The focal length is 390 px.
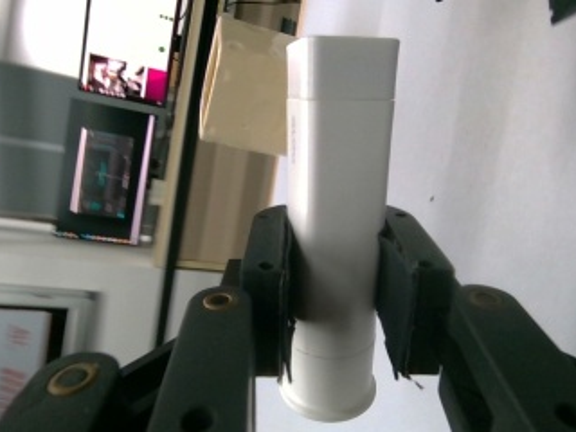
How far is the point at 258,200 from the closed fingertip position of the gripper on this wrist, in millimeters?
1441

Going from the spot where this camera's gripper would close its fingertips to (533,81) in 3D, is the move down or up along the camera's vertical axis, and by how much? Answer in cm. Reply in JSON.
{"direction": "up", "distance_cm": 6.1}

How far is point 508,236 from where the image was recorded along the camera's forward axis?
157 millimetres

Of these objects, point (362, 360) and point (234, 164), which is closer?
point (362, 360)

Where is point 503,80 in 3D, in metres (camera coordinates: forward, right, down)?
(0.170, 0.094, -0.060)

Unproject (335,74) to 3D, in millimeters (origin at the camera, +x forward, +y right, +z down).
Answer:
(79, 10, -29)

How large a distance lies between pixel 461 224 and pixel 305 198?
123 mm

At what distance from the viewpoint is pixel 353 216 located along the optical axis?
88mm

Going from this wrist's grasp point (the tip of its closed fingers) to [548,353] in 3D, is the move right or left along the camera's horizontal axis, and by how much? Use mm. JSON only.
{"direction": "right", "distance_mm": 28}

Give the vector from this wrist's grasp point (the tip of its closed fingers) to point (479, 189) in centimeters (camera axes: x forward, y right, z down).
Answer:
(6.1, 7.6, -1.9)

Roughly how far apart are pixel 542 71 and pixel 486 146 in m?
0.04

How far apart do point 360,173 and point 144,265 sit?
148.4cm

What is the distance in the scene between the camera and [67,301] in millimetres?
1335

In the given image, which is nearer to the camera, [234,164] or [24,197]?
[234,164]

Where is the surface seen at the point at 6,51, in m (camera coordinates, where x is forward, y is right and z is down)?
(1.799, -1.303, -0.762)

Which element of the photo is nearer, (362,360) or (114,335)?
(362,360)

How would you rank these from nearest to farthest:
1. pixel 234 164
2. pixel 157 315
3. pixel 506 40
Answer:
pixel 506 40
pixel 157 315
pixel 234 164

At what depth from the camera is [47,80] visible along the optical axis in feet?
5.75

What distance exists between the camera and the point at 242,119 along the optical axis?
0.30 metres

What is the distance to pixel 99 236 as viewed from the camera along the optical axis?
69.00 inches

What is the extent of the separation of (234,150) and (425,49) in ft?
4.30

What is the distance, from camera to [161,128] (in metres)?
1.77

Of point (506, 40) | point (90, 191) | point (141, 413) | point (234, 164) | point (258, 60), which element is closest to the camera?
point (141, 413)

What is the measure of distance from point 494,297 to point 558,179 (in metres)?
0.10

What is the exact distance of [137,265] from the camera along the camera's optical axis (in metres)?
1.44

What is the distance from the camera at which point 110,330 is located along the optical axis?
1416 mm

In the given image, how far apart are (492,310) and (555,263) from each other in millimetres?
92
